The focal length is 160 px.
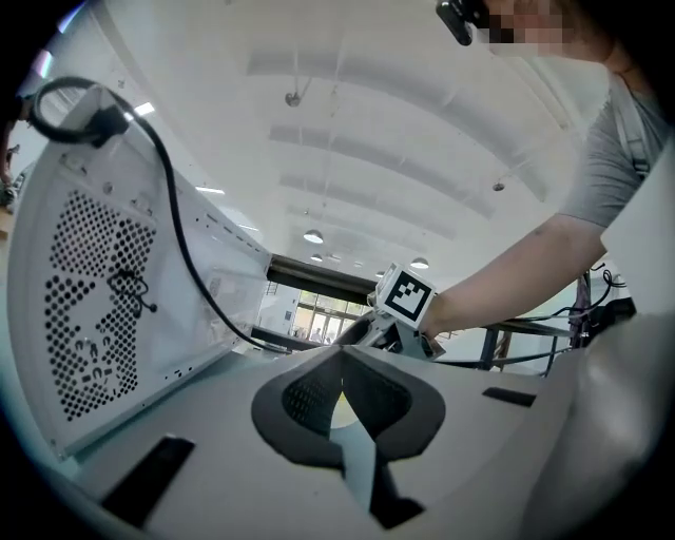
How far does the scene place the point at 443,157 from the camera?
228.8 centimetres

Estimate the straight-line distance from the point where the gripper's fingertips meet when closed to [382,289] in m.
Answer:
0.12

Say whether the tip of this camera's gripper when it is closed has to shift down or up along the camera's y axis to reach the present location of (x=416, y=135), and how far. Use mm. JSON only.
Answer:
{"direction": "up", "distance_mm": 2315}

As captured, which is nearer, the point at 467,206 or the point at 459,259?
the point at 467,206

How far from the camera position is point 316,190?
414.6 centimetres

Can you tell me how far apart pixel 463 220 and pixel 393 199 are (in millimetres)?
2048

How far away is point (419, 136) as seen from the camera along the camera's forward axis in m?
2.08

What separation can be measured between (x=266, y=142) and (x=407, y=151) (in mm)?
2872

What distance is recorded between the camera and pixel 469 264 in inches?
168.67

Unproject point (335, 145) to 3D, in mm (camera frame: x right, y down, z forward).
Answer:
(-77, -2469, 2710)

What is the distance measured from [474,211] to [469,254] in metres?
1.67

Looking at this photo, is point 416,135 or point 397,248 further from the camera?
point 397,248

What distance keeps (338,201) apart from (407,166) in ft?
7.03

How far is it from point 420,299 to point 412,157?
345.8cm

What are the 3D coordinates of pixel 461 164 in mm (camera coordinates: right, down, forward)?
(2281, -1969, 2237)

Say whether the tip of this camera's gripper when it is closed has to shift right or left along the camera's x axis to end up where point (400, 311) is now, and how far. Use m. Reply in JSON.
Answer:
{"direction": "right", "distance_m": 0.072}

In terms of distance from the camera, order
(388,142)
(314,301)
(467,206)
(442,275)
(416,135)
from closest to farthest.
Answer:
(416,135) < (388,142) < (467,206) < (442,275) < (314,301)

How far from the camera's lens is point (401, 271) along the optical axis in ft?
0.68

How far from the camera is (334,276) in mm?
457

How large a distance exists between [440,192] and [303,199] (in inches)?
149.19

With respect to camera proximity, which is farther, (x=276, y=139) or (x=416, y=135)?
(x=276, y=139)

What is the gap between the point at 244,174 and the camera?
8.835ft

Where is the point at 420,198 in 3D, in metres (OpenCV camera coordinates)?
(1.964, -1.709, 3.472)

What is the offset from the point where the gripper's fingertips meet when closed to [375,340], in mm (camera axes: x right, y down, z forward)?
(44, 49, 104)

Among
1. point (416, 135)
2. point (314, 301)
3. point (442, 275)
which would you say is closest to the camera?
point (416, 135)

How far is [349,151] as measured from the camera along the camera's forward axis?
9.209 ft

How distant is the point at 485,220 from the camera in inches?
128.36
